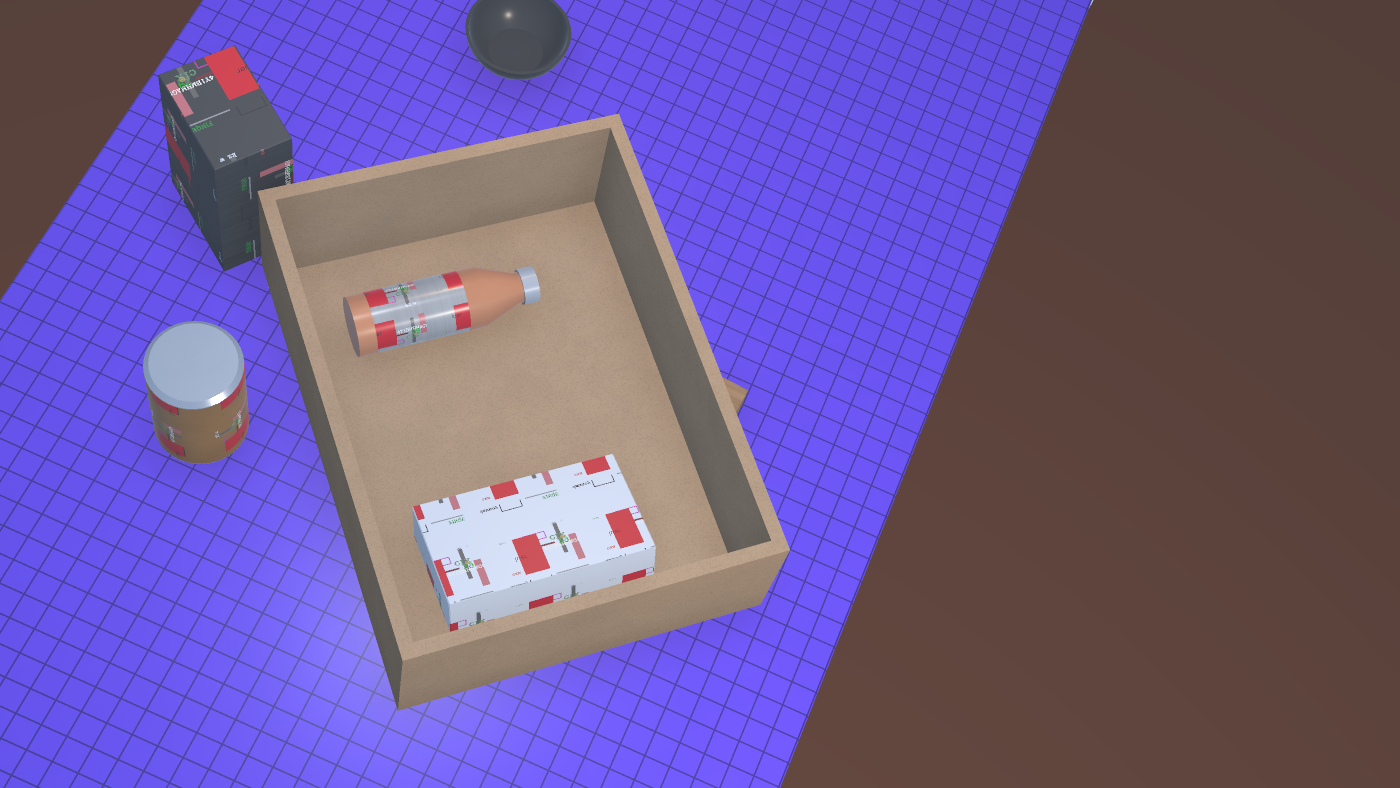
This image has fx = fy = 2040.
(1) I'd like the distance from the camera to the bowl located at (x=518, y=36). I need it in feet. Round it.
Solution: 6
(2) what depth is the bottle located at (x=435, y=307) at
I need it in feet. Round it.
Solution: 5
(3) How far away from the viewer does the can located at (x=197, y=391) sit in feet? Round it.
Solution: 5
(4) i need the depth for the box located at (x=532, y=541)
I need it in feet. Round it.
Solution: 5
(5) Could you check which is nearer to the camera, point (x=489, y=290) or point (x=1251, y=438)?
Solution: point (x=489, y=290)
